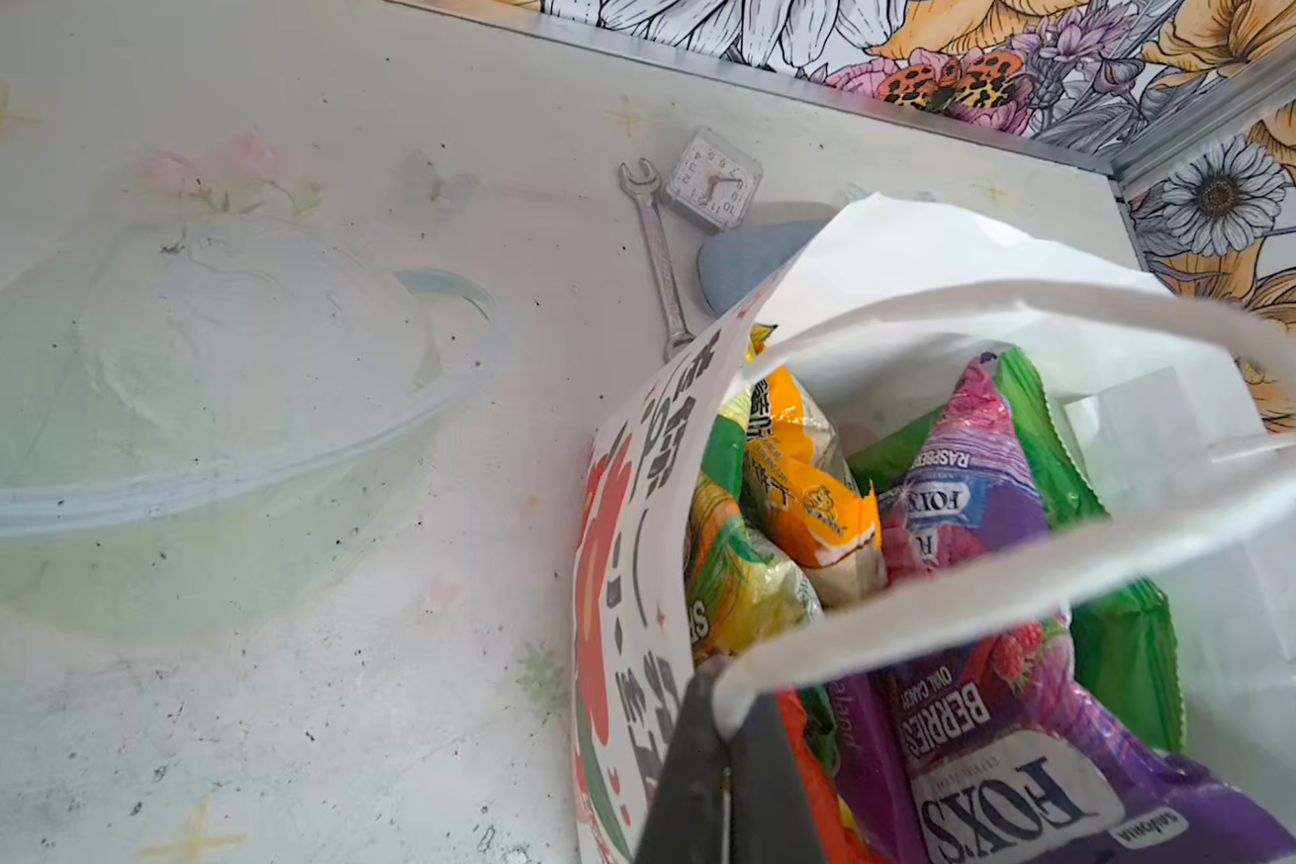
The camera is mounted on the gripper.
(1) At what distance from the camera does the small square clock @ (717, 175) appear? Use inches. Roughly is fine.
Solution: 19
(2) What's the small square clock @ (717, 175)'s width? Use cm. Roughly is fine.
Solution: 6
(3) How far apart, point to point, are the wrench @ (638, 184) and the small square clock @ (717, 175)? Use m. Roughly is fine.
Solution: 0.06
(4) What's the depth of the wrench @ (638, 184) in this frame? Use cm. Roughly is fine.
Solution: 47
